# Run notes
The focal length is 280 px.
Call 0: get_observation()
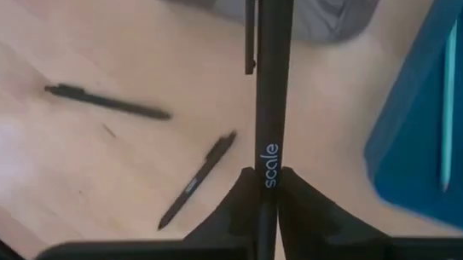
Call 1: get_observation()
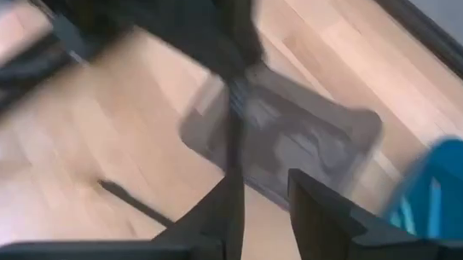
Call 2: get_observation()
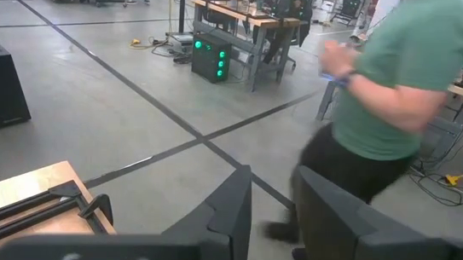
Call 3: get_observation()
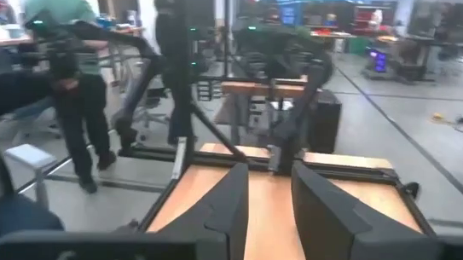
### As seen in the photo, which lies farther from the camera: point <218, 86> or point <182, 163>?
Point <218, 86>

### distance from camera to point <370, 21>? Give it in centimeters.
Approx. 584.6cm

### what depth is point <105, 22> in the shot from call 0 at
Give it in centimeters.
Approx. 29.3cm

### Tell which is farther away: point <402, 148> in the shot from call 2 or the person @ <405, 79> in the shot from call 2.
Point <402, 148> in the shot from call 2

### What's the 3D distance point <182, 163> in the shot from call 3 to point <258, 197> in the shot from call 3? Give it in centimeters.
Approx. 29.4cm

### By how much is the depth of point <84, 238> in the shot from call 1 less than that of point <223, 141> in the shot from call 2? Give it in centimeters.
223.3cm

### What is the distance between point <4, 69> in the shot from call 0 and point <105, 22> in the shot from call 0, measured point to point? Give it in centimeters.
Approx. 14.3cm

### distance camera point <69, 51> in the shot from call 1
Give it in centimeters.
Approx. 45.2cm

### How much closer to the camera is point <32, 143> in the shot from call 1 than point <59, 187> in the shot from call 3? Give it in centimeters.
197.6cm

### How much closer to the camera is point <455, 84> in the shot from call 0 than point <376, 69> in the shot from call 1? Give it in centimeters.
15.1cm

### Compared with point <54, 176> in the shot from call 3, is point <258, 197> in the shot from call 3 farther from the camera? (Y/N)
N

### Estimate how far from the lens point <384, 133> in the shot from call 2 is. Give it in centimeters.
Approx. 90.8cm

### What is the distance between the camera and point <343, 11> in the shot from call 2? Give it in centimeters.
Approx. 540.0cm

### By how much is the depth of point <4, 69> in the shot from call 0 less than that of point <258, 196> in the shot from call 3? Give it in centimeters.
52.1cm

